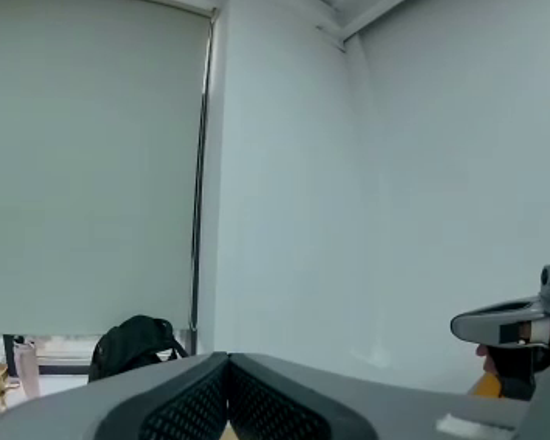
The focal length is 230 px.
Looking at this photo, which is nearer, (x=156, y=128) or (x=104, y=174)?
(x=104, y=174)

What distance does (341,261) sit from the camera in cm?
137.9

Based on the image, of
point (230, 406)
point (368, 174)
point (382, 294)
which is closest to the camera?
point (230, 406)

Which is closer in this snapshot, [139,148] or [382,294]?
[139,148]

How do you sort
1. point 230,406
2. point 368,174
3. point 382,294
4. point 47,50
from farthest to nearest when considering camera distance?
point 368,174 → point 382,294 → point 47,50 → point 230,406

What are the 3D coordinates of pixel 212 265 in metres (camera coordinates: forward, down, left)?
(0.981, 0.196, 0.270)

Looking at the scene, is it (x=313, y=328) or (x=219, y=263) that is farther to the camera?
(x=313, y=328)

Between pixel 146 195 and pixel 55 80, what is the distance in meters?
0.761

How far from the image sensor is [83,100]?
32.40 inches

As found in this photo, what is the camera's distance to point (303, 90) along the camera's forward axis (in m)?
1.359

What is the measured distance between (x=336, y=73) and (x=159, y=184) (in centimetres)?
145.4

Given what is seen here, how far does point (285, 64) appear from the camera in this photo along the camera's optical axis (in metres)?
1.303

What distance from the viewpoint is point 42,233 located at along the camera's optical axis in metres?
0.686

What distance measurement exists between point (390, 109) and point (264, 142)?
96.5 centimetres

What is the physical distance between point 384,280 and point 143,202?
1449mm

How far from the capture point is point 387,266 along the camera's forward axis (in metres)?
1.433

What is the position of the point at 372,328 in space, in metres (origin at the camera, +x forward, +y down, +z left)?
(1.434, 0.687, -0.653)

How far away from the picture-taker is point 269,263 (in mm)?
1082

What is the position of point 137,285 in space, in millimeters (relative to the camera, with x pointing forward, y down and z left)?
(921, 297, 620)

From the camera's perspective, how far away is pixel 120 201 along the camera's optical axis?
0.910m

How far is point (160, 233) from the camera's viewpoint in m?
1.014

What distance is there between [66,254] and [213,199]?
705mm

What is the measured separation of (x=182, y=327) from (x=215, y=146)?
90.6 centimetres
